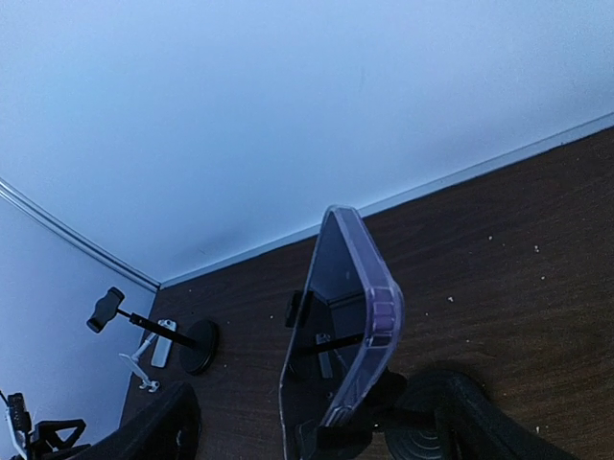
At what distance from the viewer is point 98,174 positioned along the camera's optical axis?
0.539 m

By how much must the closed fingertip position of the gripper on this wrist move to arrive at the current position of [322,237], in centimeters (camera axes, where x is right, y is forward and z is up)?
(0.3, 5.1, 5.1)

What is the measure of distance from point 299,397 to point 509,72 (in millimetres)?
394

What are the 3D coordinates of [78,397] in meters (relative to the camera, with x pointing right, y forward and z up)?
(-0.582, 0.590, -0.421)

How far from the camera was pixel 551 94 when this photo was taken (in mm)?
310

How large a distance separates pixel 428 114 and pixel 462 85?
5.9 centimetres

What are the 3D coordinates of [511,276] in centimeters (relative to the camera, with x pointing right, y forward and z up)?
(21.4, 30.2, -5.2)

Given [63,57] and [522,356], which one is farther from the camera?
[63,57]

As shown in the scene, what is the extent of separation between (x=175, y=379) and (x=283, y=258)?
0.339 m

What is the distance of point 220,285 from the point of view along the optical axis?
2.113 feet

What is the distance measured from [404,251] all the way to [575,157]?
0.263 meters

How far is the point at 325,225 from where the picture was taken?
0.460ft

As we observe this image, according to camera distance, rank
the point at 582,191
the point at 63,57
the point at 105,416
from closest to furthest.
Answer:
the point at 582,191
the point at 63,57
the point at 105,416

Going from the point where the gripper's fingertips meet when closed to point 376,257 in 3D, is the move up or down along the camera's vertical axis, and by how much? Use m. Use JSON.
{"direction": "up", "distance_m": 0.045}

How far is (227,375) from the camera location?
48.7cm

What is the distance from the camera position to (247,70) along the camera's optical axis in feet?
1.177

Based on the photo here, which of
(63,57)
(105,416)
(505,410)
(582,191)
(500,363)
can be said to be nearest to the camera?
(505,410)

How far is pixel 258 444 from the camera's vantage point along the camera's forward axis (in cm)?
37.5

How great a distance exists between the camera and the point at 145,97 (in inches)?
15.62

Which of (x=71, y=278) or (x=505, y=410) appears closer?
(x=505, y=410)

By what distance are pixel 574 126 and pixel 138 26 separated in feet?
1.916

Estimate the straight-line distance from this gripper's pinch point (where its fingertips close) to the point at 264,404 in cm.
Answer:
37.9

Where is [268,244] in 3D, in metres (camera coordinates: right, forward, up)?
(-0.084, 0.620, -0.032)

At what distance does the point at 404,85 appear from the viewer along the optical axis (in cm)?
35.0

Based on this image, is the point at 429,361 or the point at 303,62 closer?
the point at 429,361

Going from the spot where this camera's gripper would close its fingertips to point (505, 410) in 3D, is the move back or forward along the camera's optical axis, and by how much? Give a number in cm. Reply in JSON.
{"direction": "forward", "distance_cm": 14.2}

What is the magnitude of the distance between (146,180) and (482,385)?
1.947ft
